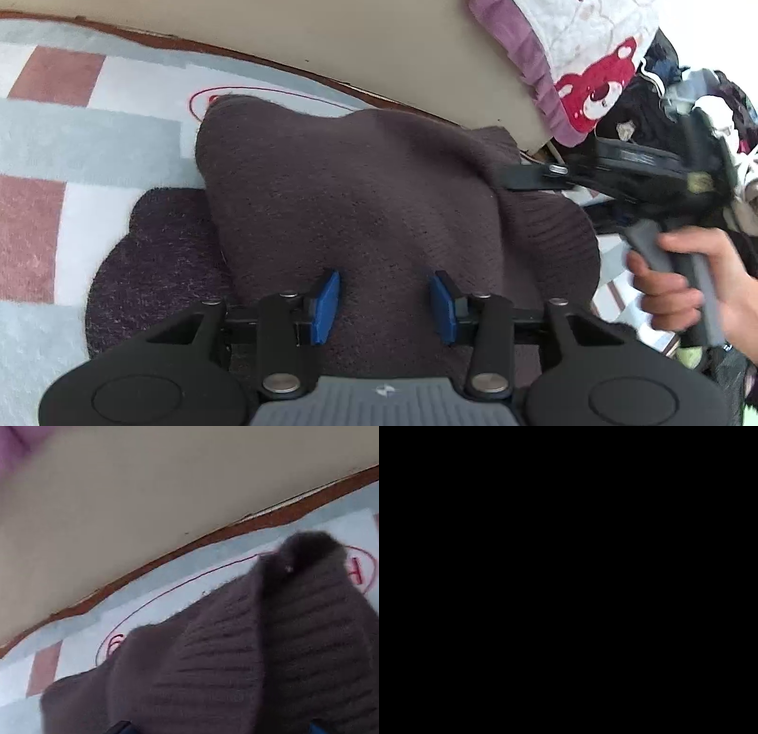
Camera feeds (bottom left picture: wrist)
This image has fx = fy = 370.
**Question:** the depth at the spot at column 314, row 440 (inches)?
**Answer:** Looking through the camera, the spot at column 314, row 440 is about 9.9 in away.

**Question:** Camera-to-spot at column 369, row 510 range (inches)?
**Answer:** Measured from the camera, the spot at column 369, row 510 is 10.9 in away.

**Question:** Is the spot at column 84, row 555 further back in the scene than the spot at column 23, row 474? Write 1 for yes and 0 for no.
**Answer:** 1

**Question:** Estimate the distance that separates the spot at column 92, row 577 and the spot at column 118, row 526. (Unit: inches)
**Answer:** A string stretched from the spot at column 92, row 577 to the spot at column 118, row 526 would measure 3.4 in.

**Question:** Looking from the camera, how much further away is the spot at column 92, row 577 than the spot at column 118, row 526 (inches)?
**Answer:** The depth gap between the spot at column 118, row 526 and the farther spot at column 92, row 577 is 2.4 in.

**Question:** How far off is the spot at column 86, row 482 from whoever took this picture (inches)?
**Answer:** Seen from the camera, the spot at column 86, row 482 lies at a depth of 11.6 in.

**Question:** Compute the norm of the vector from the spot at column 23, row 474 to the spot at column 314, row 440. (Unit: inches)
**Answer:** The direct distance between the spot at column 23, row 474 and the spot at column 314, row 440 works out to 9.0 in.

